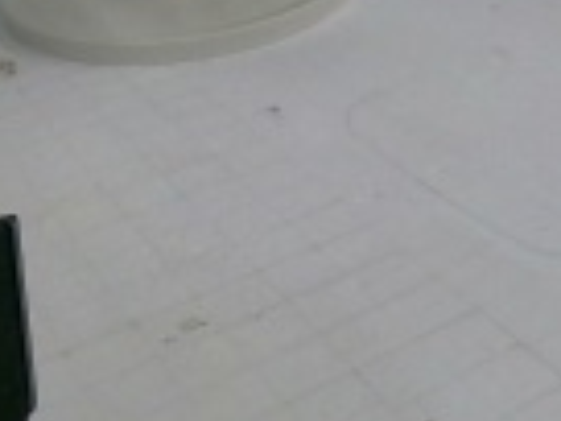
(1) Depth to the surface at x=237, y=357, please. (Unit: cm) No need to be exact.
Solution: 28cm.
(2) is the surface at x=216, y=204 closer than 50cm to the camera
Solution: yes
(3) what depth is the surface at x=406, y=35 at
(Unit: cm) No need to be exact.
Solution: 46cm from the camera.
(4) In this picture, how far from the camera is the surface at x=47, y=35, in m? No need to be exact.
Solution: 0.47m, roughly.
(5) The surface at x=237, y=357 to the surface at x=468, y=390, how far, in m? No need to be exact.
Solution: It comes to 0.07m.
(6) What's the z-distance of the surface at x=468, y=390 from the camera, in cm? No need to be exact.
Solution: 26cm, roughly.
